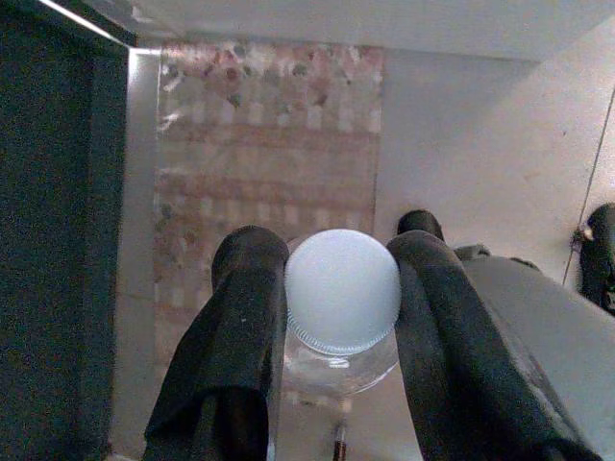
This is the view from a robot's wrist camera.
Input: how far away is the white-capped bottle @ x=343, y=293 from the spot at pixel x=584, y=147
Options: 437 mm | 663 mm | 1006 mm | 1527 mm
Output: 663 mm
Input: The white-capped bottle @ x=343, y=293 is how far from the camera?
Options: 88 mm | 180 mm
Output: 88 mm
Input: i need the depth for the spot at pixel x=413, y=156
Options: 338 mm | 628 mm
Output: 628 mm
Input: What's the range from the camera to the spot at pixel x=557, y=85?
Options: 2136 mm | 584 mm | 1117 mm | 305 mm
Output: 584 mm
